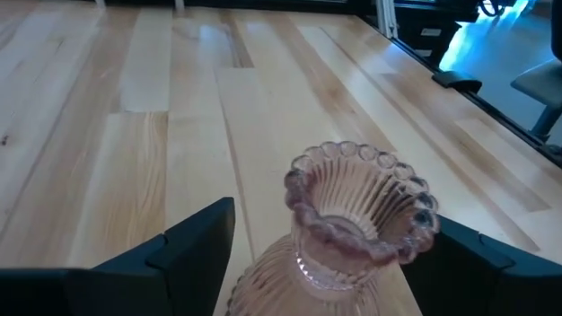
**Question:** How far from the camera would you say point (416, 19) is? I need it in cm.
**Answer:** around 56.9 cm

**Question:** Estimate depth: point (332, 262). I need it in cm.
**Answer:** around 7.4 cm

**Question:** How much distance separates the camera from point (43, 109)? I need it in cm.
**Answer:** around 23.2 cm

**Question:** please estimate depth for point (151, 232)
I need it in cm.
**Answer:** around 16.1 cm

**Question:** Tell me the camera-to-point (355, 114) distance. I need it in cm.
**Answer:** around 28.0 cm

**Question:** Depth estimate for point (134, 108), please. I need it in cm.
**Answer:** around 24.6 cm

